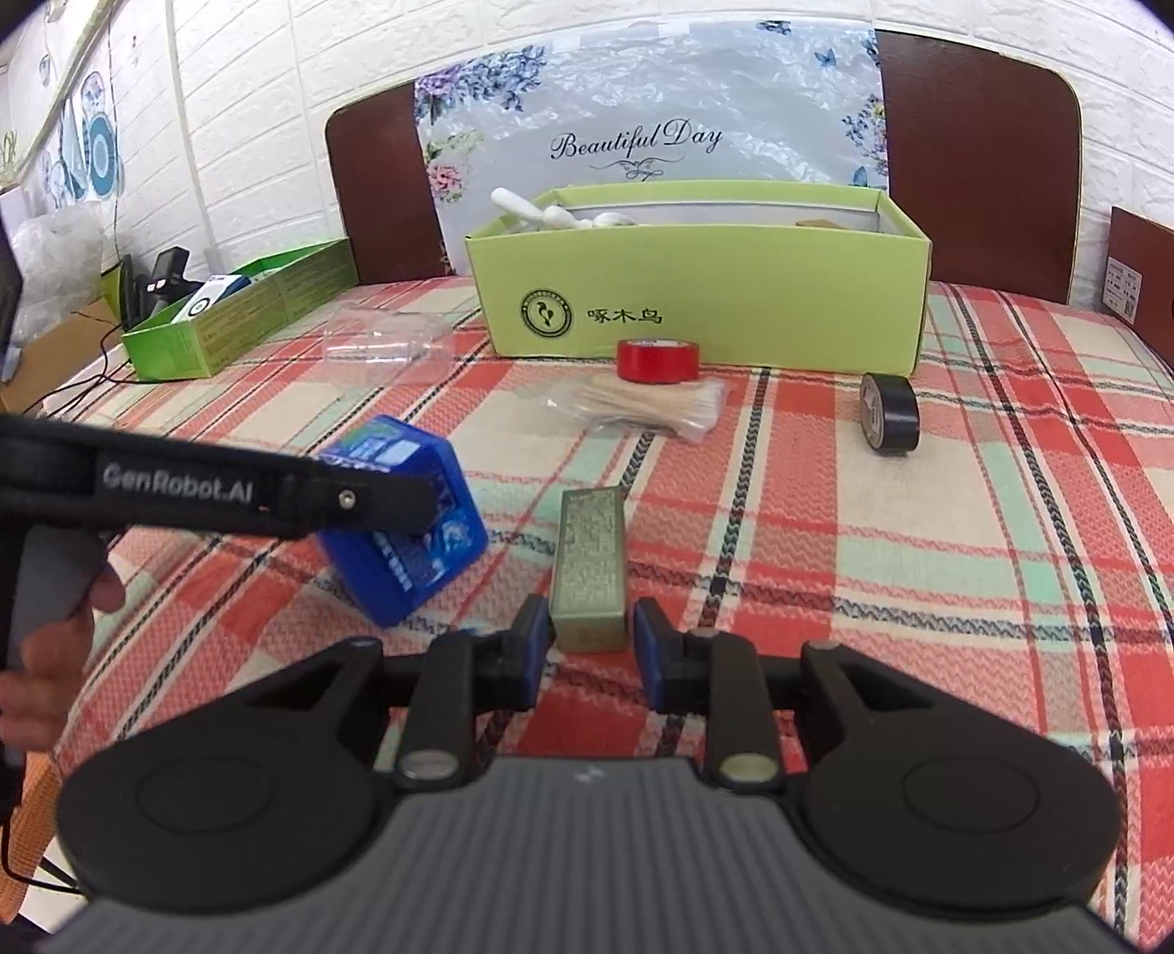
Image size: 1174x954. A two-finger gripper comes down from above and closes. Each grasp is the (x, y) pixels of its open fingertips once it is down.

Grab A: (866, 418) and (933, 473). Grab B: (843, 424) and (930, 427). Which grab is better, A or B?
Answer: B

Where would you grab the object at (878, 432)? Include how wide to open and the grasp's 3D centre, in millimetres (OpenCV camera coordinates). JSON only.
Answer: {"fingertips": [[847, 423], [925, 425]], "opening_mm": 42, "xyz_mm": [146, -24, 236]}

